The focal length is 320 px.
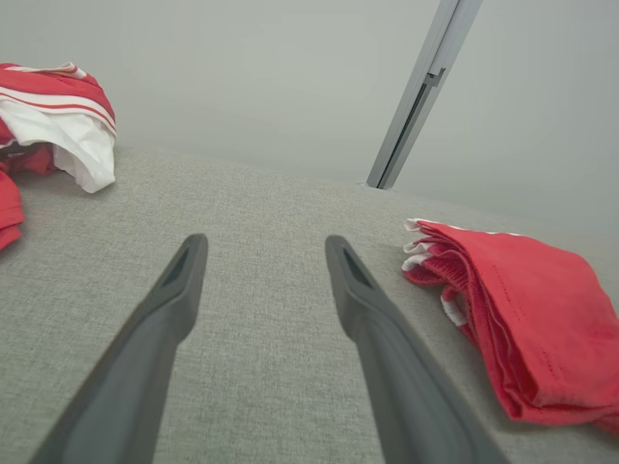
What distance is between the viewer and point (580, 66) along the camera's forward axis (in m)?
0.62

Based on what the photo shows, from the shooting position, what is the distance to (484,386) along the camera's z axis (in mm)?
202

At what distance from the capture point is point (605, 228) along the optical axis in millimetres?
847

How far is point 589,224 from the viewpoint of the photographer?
839mm

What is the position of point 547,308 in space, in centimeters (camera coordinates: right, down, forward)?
(13.9, 4.5, 19.6)

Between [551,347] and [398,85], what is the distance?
56.4cm

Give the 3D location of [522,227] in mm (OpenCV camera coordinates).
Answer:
(274, -7, 431)

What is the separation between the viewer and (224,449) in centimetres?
13.9

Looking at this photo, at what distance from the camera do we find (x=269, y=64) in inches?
22.84

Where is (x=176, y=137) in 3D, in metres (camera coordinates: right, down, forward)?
(-0.285, -0.204, 0.647)

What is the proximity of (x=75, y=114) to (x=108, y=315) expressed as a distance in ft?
0.69

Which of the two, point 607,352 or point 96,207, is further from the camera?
point 96,207

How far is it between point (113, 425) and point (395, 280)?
23.0cm

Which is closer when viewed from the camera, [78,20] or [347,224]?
[347,224]

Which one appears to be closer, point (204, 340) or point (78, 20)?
point (204, 340)

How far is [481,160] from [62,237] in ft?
2.54

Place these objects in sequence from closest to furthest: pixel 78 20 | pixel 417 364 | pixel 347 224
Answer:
pixel 417 364 → pixel 347 224 → pixel 78 20

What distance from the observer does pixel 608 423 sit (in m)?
0.18

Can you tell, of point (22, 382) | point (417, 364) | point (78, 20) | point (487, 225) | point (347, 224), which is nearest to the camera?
point (417, 364)

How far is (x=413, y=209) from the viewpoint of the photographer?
1.262 feet

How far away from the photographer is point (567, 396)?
0.17 metres

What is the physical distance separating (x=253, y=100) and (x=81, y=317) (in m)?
0.55

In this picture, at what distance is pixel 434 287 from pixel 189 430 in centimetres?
20.1
